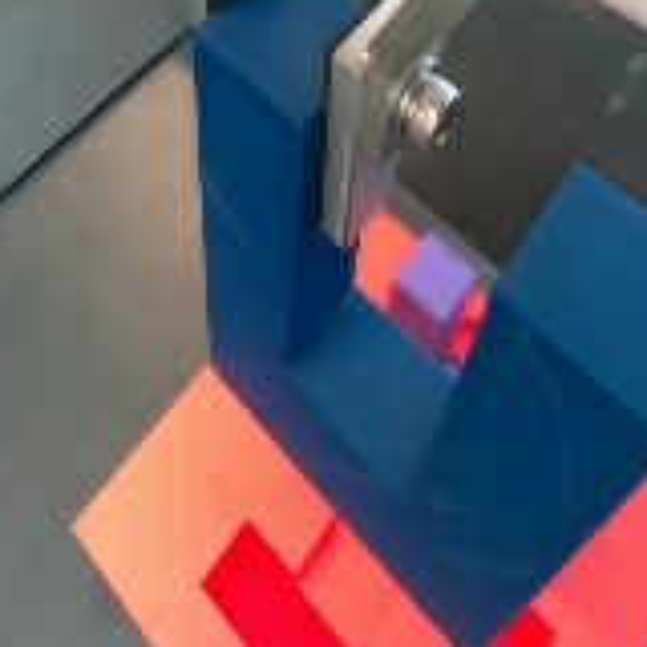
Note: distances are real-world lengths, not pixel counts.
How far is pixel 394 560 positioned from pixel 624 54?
274 millimetres

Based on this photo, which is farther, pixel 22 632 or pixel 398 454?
pixel 22 632

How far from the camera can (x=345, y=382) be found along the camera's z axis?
180 millimetres

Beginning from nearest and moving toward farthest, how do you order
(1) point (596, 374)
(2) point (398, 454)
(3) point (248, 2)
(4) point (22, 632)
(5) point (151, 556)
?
1. (1) point (596, 374)
2. (3) point (248, 2)
3. (2) point (398, 454)
4. (5) point (151, 556)
5. (4) point (22, 632)

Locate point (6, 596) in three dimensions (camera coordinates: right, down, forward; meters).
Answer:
(-0.179, 0.116, 0.345)

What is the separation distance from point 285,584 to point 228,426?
0.067 metres

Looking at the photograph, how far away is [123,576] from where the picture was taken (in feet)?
0.994

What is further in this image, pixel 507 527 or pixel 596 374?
pixel 507 527

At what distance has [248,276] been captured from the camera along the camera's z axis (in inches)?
6.40

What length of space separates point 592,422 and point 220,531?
238 mm

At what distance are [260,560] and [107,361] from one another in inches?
5.98

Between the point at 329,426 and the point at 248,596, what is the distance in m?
0.180

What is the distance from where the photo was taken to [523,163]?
0.418 metres

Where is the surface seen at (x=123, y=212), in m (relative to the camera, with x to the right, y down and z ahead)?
(-0.150, -0.062, 0.457)

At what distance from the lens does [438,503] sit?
6.08 inches

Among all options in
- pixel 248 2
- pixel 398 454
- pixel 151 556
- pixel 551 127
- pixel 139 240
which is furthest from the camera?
pixel 139 240

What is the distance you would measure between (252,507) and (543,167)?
0.243 m

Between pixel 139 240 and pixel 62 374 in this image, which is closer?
pixel 62 374

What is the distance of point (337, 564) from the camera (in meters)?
0.324

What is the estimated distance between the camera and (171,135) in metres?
0.490

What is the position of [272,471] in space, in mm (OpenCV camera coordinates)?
(-27, 57, 330)

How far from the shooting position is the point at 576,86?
0.377 meters

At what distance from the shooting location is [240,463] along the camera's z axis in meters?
0.331
